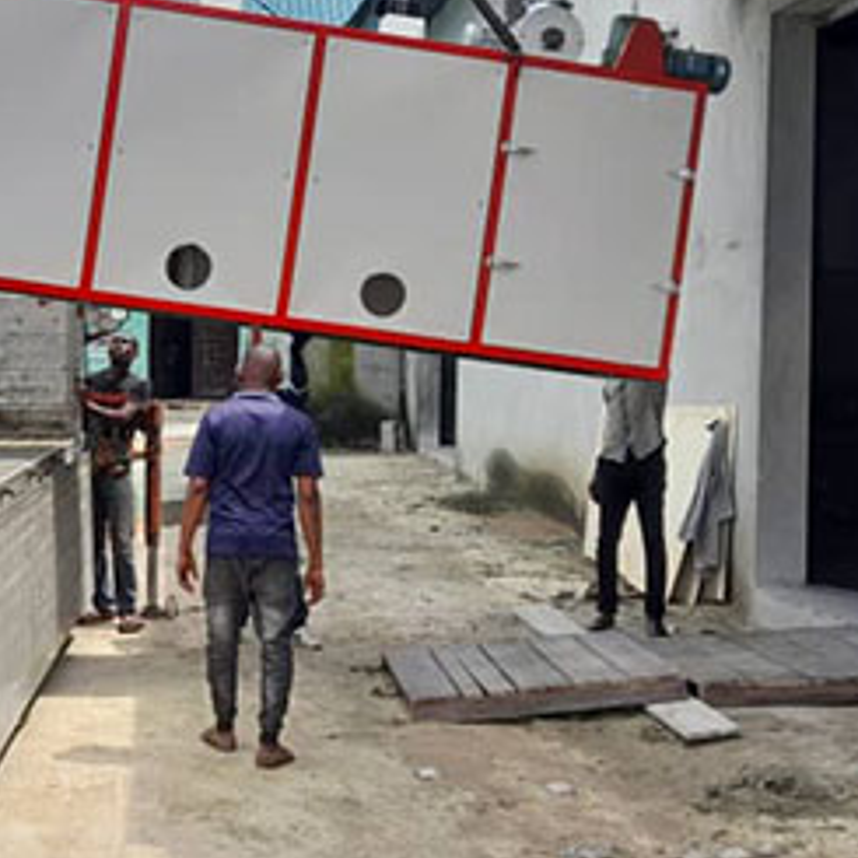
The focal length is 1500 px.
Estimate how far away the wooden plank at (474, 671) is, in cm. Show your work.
Edges: (440, 653), (516, 687)
Actual size ≈ 40.8 cm
Apparent size = √((516 − 440)² + (687 − 653)²) = 83 px
Depth = focal length × actual size ÷ apparent size = 1500 × 40.8 ÷ 83 = 737.3 cm
